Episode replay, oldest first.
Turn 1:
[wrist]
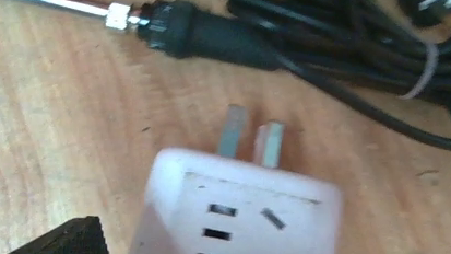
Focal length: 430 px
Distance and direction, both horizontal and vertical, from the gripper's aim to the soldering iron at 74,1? Left by 0.084 m, up by 0.032 m.
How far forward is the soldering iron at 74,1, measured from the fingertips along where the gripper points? 0.089 m.
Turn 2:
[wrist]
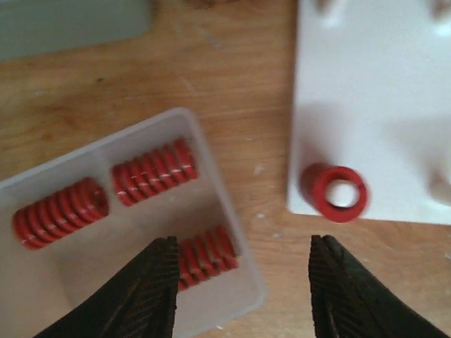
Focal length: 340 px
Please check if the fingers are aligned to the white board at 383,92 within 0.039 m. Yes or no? No.
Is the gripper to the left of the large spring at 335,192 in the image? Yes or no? Yes.
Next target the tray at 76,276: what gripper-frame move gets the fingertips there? Left by 0.118 m, down by 0.125 m, forward by 0.099 m.
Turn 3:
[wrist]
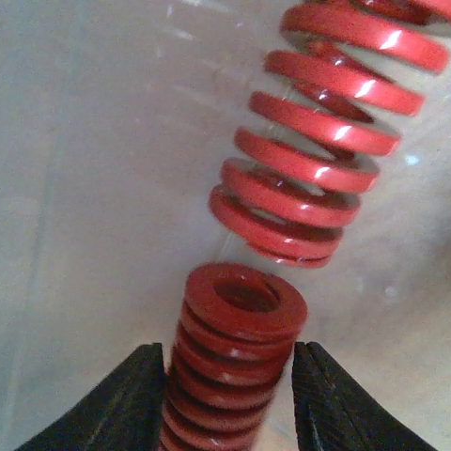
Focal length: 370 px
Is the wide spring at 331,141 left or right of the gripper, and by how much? Right by 0.018 m.
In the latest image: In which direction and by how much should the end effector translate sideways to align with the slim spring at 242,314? Right by 0.003 m.
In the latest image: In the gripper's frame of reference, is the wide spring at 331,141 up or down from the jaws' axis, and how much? Up by 0.058 m.
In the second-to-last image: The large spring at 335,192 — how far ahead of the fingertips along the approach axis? 0.070 m.
